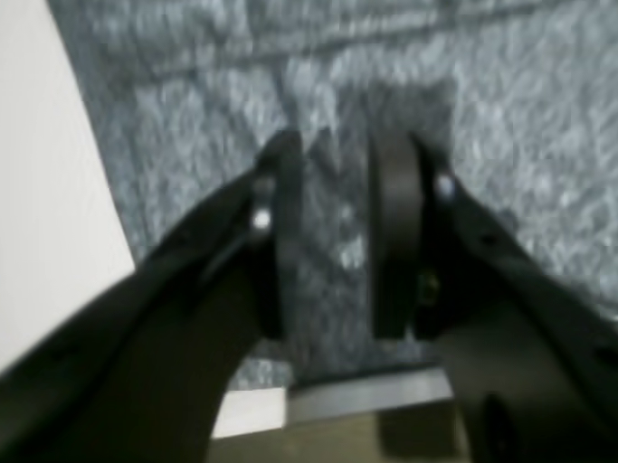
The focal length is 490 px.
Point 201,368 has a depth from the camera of 85 mm.
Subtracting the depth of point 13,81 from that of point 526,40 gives -88 mm.
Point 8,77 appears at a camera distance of 225 mm.
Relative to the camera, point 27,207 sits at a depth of 230 mm.
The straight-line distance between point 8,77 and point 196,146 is 105 mm.
